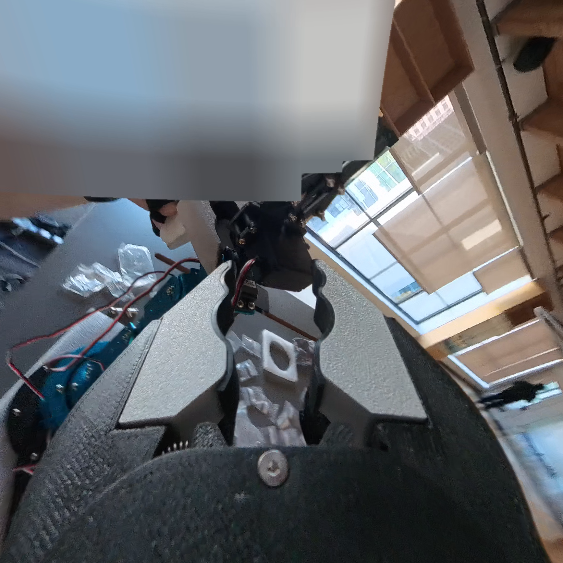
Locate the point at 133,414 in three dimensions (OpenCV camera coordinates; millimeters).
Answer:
(-36, 32, 62)

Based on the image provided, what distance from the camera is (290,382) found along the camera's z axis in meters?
0.704

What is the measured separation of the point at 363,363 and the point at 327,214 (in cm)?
437.4

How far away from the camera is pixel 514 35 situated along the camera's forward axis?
2.596 metres

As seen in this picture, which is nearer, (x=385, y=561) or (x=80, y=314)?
(x=385, y=561)

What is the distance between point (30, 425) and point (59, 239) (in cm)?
162.8

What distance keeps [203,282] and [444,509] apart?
0.100 metres

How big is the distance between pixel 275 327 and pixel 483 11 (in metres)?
3.181

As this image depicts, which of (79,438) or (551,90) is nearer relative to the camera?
(79,438)

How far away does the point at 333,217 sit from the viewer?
4.306 metres

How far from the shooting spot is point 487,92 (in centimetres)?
298.2

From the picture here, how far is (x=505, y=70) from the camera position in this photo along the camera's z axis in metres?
2.845

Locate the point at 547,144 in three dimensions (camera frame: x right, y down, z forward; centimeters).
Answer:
(344.8, -177.0, 347.5)

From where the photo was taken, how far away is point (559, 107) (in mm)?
2966

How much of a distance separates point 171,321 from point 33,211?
0.266 metres

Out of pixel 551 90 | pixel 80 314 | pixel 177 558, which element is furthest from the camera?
pixel 551 90

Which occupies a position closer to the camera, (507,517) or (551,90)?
(507,517)

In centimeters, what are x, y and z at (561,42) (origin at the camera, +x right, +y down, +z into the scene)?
(259.1, -221.2, 250.1)

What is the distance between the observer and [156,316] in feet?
0.707

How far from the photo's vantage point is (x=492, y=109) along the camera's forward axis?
310.5cm

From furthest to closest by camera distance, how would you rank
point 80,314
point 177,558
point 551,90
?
point 551,90, point 80,314, point 177,558

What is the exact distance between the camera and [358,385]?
70 mm

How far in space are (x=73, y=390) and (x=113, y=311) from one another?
0.187 metres
